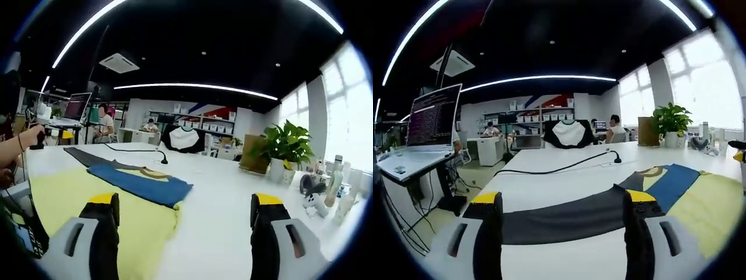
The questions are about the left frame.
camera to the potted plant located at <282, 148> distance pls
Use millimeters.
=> approximately 507 mm
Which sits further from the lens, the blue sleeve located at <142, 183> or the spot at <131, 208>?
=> the blue sleeve located at <142, 183>
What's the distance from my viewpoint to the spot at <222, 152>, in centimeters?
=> approximately 284.1 cm
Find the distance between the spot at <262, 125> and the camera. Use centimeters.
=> approximately 458.3 cm
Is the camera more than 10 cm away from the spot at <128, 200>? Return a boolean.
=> true
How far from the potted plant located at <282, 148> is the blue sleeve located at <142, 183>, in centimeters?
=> approximately 67.9 cm
